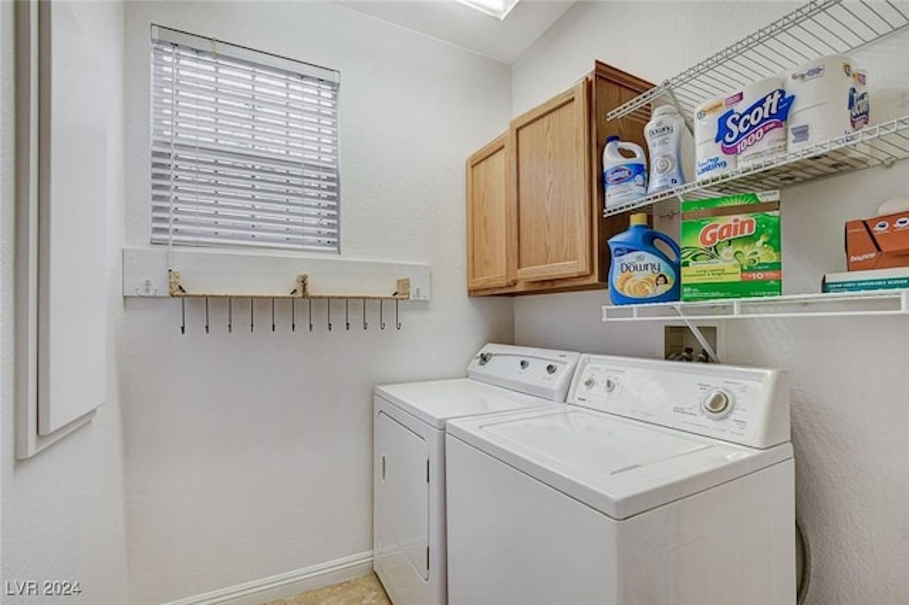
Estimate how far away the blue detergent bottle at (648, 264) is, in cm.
138.1
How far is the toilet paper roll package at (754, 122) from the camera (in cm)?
104.9
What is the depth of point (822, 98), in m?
0.945
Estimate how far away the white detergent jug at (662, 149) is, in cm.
135.6
